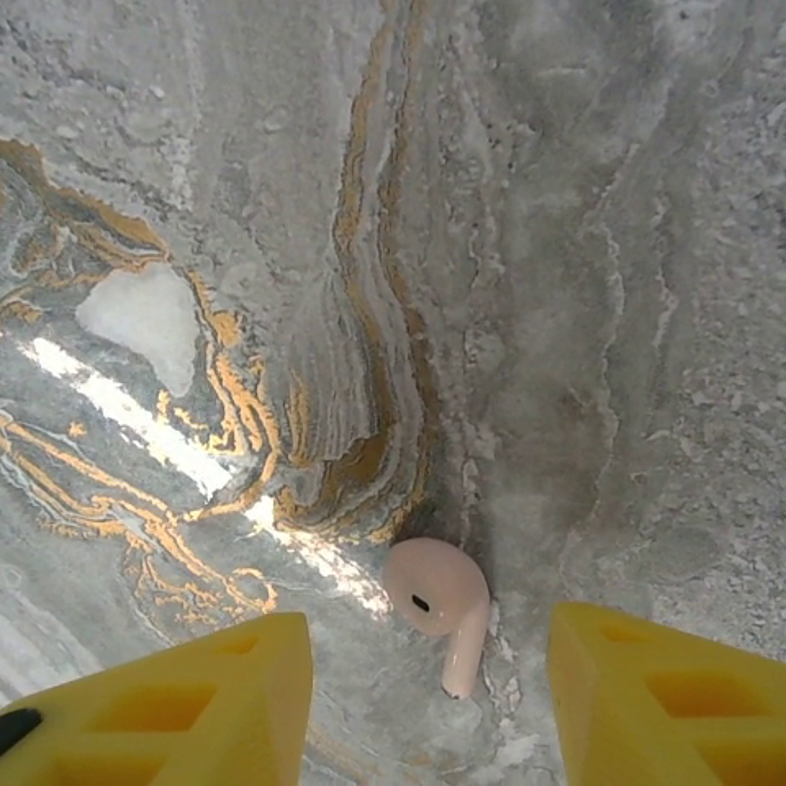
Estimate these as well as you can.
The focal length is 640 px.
Q1. By how much should the gripper move forward to bring its tips level with the earbud (meters)?
A1. The earbud is 0.013 m ahead.

